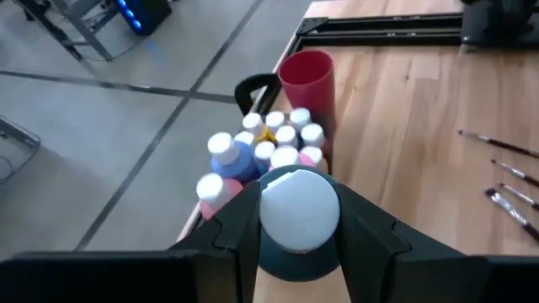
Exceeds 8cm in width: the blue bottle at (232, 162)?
No.

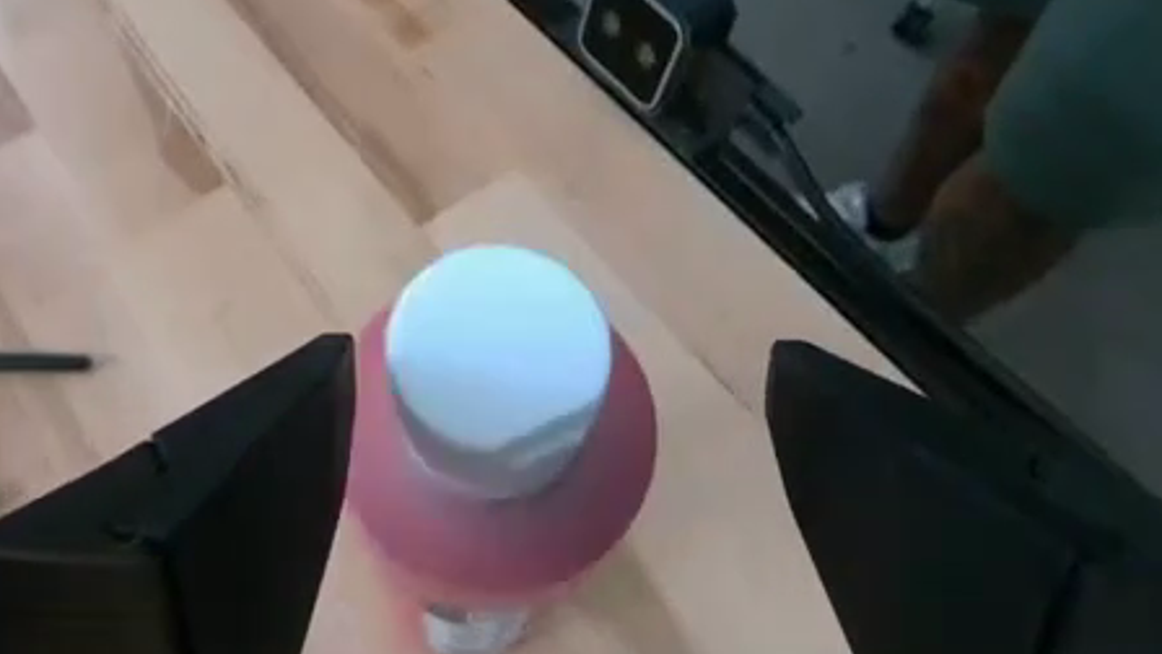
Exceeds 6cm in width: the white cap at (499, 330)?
No.

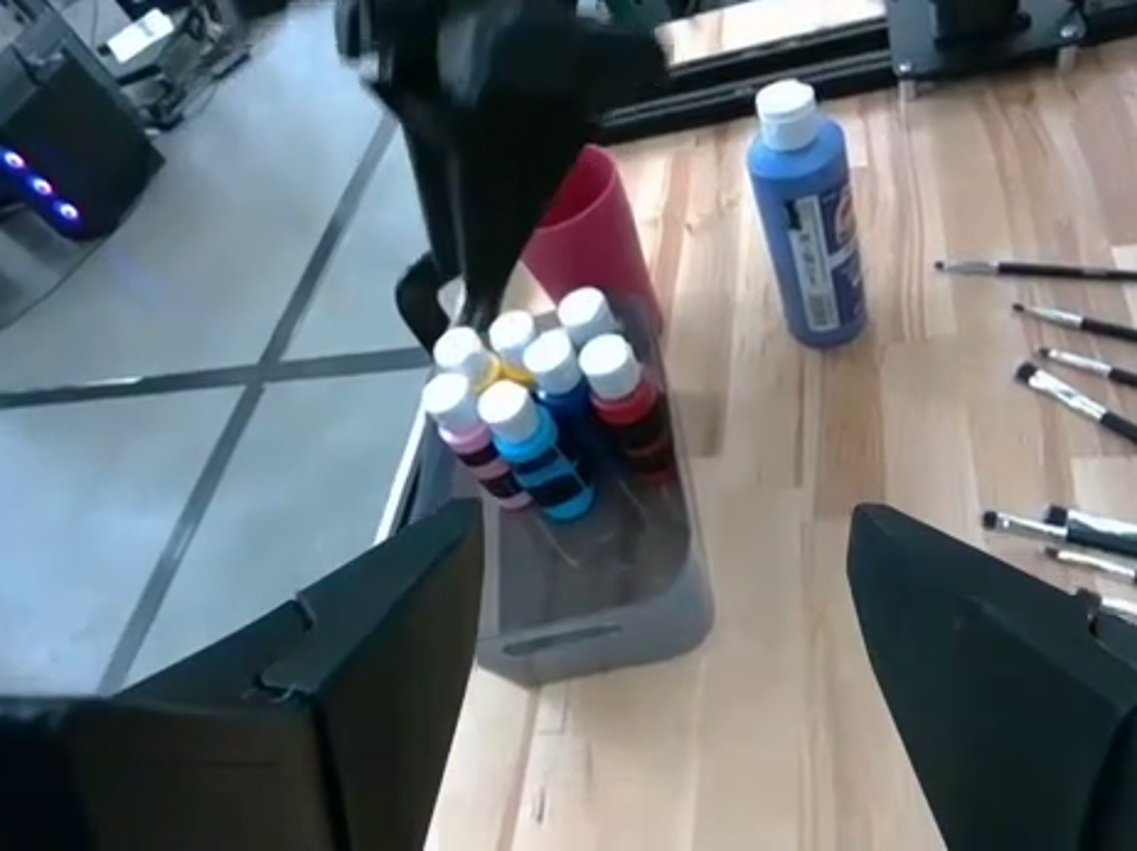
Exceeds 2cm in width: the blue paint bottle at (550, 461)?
Yes.

